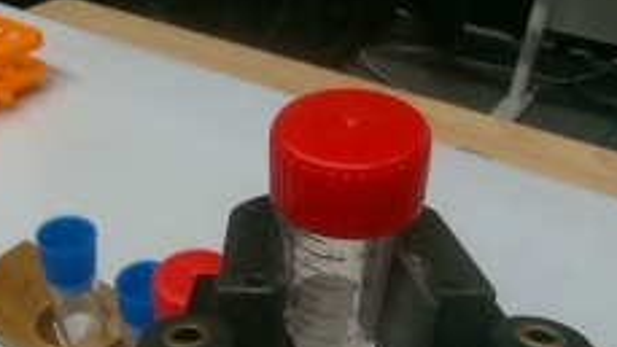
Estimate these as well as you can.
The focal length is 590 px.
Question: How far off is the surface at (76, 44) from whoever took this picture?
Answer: 56.5 cm

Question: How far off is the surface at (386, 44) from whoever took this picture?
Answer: 218.0 cm

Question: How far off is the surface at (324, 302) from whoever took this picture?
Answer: 8.1 cm

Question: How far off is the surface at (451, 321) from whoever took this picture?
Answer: 7.3 cm

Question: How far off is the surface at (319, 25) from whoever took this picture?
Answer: 176.0 cm

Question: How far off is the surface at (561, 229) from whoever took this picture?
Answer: 36.3 cm

